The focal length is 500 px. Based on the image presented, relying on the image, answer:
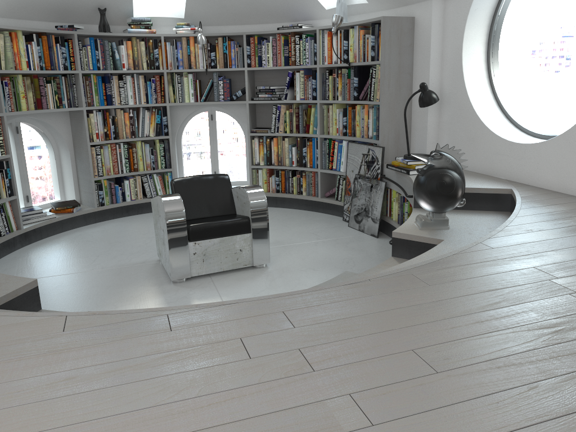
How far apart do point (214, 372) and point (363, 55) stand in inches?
162

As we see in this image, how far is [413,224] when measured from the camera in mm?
3409

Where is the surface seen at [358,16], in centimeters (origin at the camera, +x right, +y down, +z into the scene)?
(75, -199, 535)

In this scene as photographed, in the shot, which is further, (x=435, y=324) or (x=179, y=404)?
(x=435, y=324)

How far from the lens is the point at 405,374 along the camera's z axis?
1389 mm

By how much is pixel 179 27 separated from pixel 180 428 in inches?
208

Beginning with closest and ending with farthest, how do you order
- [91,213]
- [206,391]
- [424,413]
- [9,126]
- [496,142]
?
[424,413] < [206,391] < [496,142] < [91,213] < [9,126]

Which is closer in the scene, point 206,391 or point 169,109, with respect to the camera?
point 206,391

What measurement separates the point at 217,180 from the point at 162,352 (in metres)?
2.94

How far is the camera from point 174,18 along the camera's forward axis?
5847 mm

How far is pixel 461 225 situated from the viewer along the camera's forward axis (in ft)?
11.0

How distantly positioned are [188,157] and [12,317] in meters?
29.0

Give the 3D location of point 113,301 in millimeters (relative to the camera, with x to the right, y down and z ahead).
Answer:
(-1244, 718, 3553)

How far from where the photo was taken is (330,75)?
18.0ft

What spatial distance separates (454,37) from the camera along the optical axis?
4.38 m

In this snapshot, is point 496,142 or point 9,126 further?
point 9,126

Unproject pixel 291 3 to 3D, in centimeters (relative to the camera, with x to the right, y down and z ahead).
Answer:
(4, -219, 552)

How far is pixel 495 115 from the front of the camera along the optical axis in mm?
4229

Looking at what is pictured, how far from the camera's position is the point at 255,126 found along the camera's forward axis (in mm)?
6176

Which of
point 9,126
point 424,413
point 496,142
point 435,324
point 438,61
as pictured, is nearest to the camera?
point 424,413

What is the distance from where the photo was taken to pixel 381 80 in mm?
4714

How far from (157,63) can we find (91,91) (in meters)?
0.79

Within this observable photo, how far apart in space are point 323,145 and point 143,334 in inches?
165
